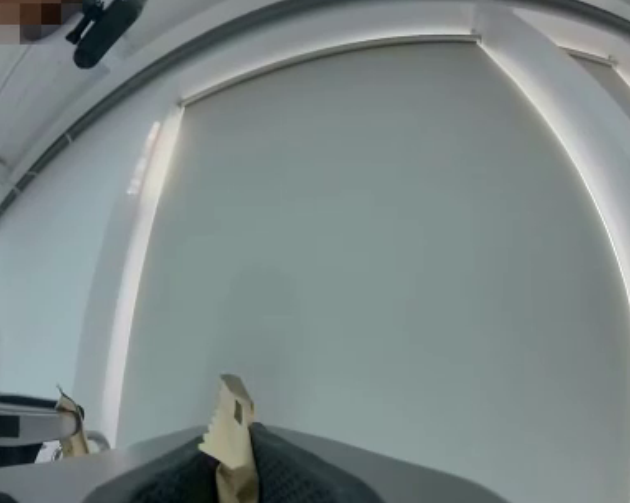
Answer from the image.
[request] ok so the point at (335, 101) and the point at (81, 315), which one is further away from the camera in this shot
Use a full sentence.
[reply] Comparing the point at (335, 101) with the point at (81, 315), the object at greater depth is the point at (335, 101).
[request] From where the camera stands, is the point at (254, 192) or the point at (263, 289) closer? Use a full sentence.
[reply] Between the point at (263, 289) and the point at (254, 192), the nearer to the camera turns out to be the point at (263, 289).
[request] For this image, determine the depth of the point at (427, 162). Use a full sentence.
[reply] The depth at the point at (427, 162) is 786 millimetres.
[request] Camera distance of the point at (160, 287)? Use a full sentence.
[reply] Looking through the camera, the point at (160, 287) is about 739 millimetres away.
[request] the depth at the point at (388, 276)? Use a full sentence.
[reply] The point at (388, 276) lies at roughly 646 millimetres from the camera.
[request] distance between the point at (427, 162) and the point at (160, 287)? Use a full sentence.
[reply] The point at (427, 162) and the point at (160, 287) are 960 millimetres apart.
